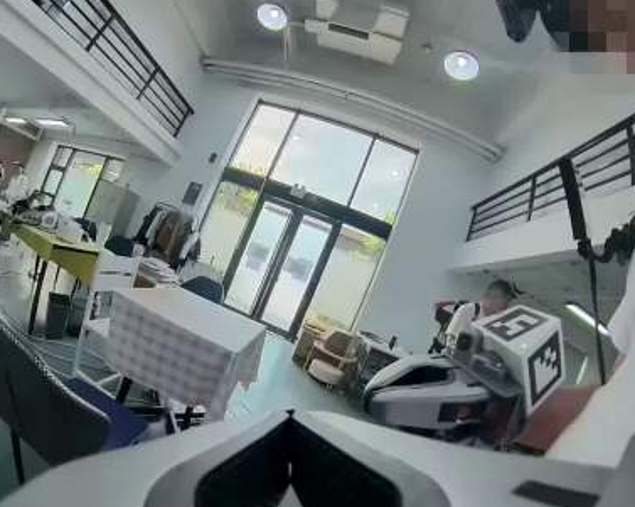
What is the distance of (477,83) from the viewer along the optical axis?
4.078m

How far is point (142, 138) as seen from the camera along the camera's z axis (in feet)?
12.377

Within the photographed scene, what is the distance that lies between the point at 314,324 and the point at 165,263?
2.704 m

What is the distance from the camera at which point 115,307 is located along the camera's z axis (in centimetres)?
95.4

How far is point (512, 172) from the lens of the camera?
12.143 feet

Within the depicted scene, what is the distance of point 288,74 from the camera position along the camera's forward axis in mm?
4469

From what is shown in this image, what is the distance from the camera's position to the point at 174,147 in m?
4.527

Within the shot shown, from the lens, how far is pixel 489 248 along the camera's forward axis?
3.430 metres

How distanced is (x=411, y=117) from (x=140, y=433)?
5.574 metres

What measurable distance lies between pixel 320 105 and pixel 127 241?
432.8 cm

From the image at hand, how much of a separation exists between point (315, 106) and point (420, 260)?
3.591 m

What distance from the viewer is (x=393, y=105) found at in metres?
4.440

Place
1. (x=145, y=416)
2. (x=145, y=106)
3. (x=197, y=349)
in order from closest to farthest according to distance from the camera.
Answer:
(x=197, y=349) < (x=145, y=416) < (x=145, y=106)

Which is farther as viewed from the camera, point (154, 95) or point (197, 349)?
point (154, 95)

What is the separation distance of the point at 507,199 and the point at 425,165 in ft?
5.466

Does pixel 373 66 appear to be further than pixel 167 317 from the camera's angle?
Yes

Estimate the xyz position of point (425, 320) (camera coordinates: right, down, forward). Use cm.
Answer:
(186.5, 111.4, 413.2)

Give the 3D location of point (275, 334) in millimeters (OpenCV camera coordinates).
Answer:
(-755, 1465, 4399)

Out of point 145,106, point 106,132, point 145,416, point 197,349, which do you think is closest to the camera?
point 197,349

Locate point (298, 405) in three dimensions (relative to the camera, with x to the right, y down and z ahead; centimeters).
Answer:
(-16.0, 148.1, 221.2)

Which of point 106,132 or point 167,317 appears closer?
point 167,317

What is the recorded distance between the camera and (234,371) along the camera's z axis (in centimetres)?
99.8

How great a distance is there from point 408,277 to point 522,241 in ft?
6.211
